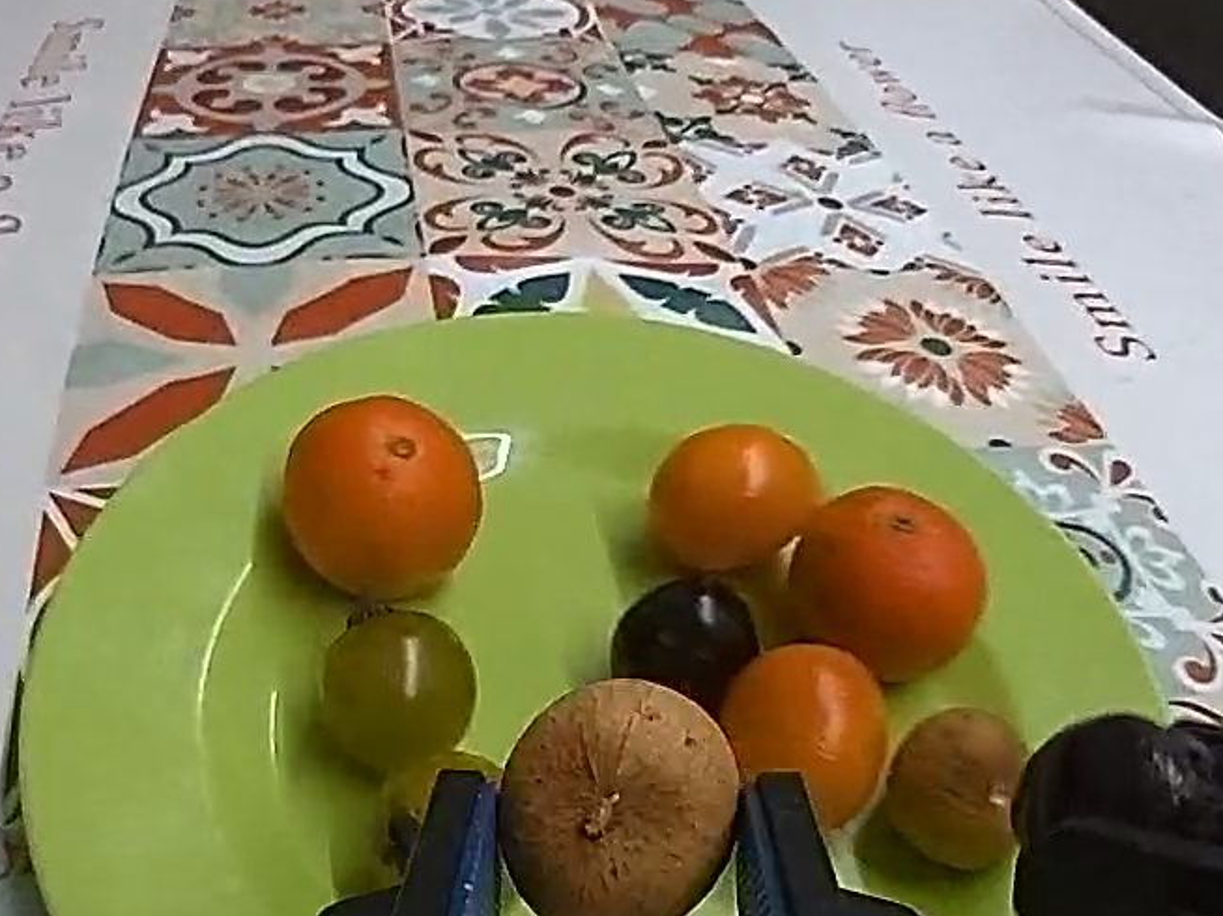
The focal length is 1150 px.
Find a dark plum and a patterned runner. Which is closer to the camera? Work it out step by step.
Dark plum: at (683, 638), depth ≈ 20.5 cm
Patterned runner: at (520, 105), depth ≈ 42.1 cm
Comparison: 20.5 < 42.1
Closer to the camera: dark plum
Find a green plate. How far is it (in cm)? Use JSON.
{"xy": [184, 853], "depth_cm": 17.0}
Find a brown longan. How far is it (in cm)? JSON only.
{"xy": [954, 787], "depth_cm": 18.8}
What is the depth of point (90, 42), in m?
0.430
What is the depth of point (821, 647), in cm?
20.0
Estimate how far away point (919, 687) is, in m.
0.230
